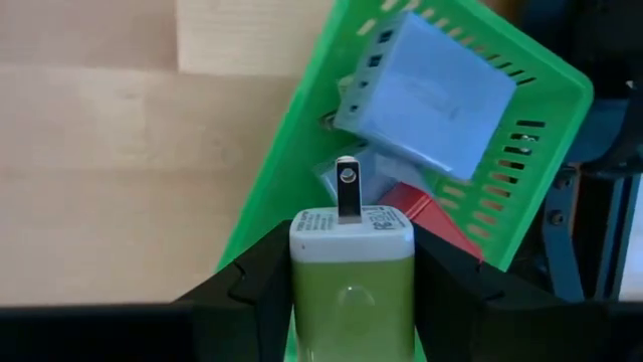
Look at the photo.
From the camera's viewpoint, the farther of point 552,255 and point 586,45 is point 552,255.
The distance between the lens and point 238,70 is 15.9 centimeters.
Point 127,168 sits 15.6 centimeters from the camera.
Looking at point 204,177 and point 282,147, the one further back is point 204,177.
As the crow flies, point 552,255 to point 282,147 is 16.5 centimeters.
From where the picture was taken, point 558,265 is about 17.9 centimeters away.
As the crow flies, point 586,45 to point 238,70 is 16.2 centimeters.
